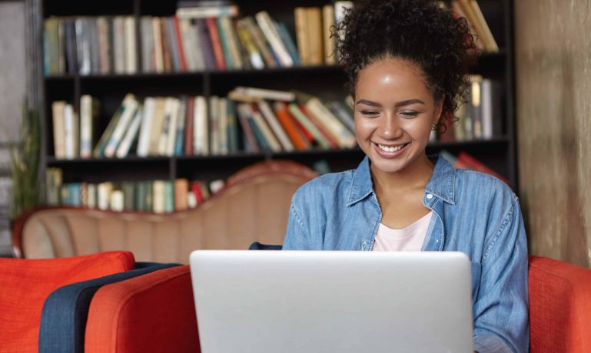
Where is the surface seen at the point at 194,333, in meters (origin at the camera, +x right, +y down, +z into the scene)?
(-0.21, 0.32, 1.47)

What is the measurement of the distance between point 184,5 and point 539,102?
1732 mm

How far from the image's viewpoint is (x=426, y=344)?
36.2 inches

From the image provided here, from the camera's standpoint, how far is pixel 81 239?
2.69 m

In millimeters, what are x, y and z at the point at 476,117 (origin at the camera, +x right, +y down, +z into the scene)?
(787, -258, 3096)

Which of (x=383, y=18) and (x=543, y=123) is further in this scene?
(x=543, y=123)

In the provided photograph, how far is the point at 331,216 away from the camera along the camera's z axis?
4.94 feet

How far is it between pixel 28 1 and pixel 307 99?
1523mm

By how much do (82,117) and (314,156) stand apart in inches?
42.9

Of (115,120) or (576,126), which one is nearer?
(576,126)

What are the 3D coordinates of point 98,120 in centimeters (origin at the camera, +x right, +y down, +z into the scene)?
(-95, -27, 344)

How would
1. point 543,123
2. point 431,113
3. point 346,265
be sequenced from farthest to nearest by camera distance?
point 543,123, point 431,113, point 346,265

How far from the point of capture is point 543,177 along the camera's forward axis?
220 centimetres

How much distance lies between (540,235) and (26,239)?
1.81 metres

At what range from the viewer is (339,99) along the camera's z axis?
3.45m

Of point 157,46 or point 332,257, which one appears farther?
point 157,46

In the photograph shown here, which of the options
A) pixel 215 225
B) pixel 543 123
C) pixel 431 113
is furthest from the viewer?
pixel 215 225

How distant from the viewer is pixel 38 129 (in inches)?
132

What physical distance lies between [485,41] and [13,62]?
2.34 metres

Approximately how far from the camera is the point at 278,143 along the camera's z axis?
3.22m

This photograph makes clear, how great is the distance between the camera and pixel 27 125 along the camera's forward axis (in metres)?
3.34

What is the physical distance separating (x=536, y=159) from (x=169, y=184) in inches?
63.6

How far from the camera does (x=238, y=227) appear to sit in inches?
104
